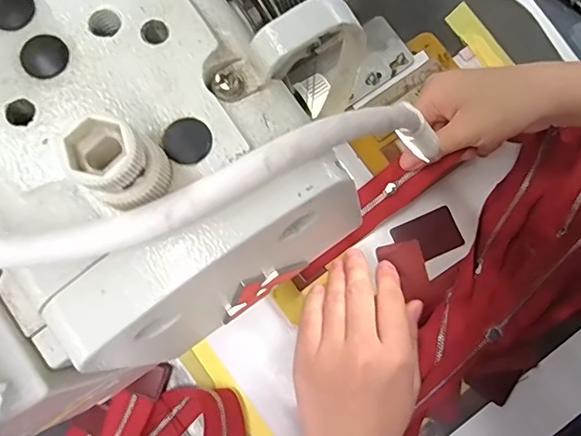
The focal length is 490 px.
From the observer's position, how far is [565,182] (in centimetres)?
36.0

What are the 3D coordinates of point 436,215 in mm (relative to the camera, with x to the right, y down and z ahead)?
(120, -2, 388)

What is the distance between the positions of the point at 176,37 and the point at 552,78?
0.803 feet

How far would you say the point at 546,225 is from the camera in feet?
1.137

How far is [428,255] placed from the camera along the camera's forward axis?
37.9 cm

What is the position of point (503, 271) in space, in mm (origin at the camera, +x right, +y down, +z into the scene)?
(152, 38, 334)

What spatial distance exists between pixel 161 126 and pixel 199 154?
12mm

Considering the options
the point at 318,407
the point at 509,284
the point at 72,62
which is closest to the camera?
the point at 72,62

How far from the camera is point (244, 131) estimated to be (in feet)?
0.444

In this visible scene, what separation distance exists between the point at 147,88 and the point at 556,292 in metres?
0.320

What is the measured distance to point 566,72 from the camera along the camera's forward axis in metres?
0.282

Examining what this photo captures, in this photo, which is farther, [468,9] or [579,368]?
[468,9]

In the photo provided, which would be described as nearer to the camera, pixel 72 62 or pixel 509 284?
pixel 72 62

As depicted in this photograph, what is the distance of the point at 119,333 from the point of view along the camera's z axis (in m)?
0.141

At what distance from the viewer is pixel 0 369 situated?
144 millimetres

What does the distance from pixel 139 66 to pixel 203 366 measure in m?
0.287

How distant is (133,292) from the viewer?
0.143m

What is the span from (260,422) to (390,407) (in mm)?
131

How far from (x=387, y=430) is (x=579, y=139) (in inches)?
10.65

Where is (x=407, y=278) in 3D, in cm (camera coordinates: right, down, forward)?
(9.3, 4.8, 37.7)

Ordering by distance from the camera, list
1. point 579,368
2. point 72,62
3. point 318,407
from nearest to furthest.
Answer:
point 72,62, point 318,407, point 579,368

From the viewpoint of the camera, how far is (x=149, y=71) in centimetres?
13.8

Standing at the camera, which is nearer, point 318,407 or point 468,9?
point 318,407
